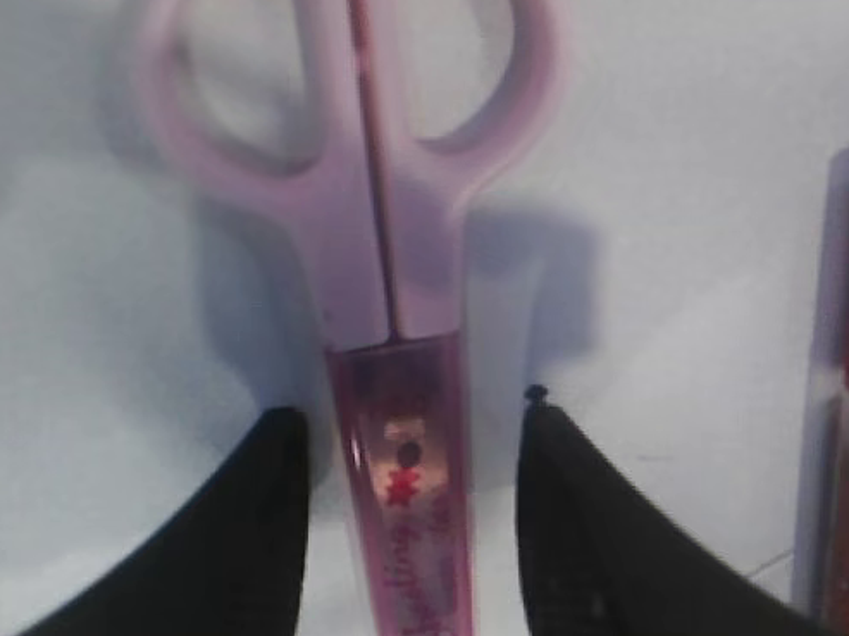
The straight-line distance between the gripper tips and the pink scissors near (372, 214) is 1.5 inches.
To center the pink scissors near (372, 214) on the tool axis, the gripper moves 0.2 inches left and 1.4 inches up.
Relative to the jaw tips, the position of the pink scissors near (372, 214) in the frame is higher.
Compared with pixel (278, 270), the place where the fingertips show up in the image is lower.
